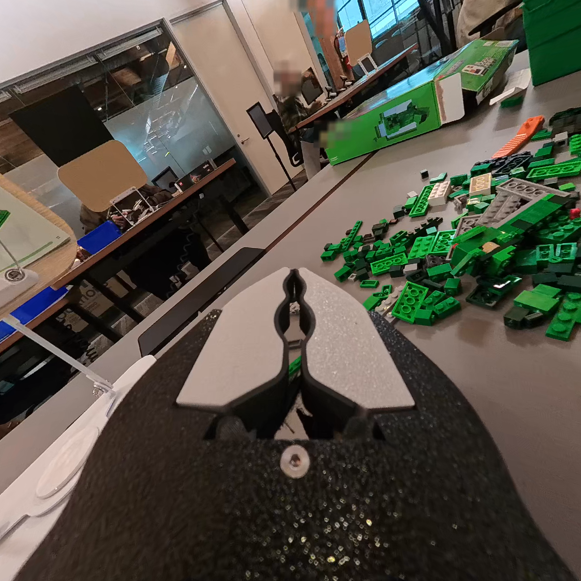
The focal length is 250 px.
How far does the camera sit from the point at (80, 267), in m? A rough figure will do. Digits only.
1.3

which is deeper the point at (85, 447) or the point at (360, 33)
point at (360, 33)

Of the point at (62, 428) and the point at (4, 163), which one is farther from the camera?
point at (4, 163)

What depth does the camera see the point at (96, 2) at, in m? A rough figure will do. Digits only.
2.6

